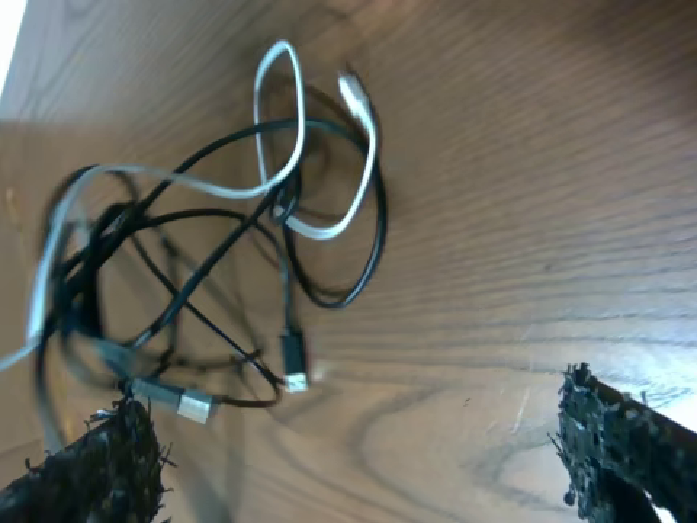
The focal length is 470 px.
(1) Say the depth of the point at (517,259). Use centimeters. Just the number.
Solution: 19.9
(2) what is distance of the point at (578,80) to the camera
Use centimeters. Just the number.
Solution: 17.0
(3) If you measured from the camera, how much farther would the point at (298,288) be than the point at (507,207) in centimeters? Just the number.
Solution: 11.1
